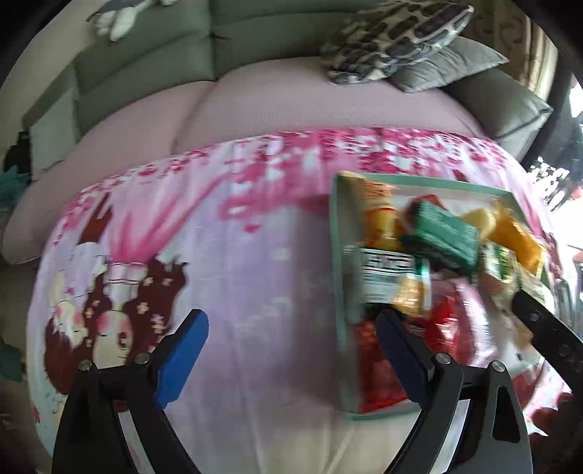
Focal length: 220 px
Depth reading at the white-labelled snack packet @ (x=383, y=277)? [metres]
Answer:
0.159 m
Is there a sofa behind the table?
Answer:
Yes, there is.
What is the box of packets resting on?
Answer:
A table with a floral-patterned cloth
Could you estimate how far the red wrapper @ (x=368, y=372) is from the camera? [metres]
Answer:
0.148 m
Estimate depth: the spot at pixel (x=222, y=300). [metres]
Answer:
0.201 m
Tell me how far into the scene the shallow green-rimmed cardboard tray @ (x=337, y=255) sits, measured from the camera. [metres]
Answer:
0.184 m
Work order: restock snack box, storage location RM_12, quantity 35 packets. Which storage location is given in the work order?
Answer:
RM_12
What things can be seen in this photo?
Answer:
A green-rimmed box of colourful packets, a floral tablecloth, a cushioned sofa with pillows, and dark gripper fingers.
